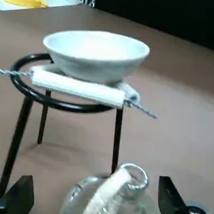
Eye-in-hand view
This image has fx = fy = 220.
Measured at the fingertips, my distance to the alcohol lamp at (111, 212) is 0.03m.
